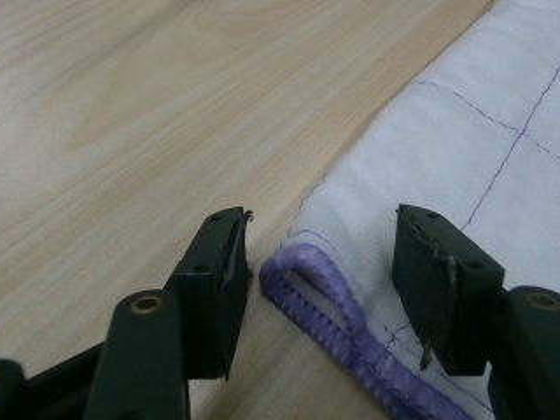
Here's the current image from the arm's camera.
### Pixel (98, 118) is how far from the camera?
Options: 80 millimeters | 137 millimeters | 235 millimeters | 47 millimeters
137 millimeters

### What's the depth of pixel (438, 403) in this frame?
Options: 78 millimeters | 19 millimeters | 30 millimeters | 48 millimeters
78 millimeters

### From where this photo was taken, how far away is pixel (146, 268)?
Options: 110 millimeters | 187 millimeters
110 millimeters

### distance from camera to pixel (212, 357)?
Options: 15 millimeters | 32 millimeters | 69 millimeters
69 millimeters

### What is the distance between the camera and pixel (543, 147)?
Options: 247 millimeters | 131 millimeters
131 millimeters

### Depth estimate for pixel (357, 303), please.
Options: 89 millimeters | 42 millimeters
89 millimeters

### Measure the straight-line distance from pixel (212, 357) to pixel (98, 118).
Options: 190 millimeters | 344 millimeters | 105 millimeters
105 millimeters

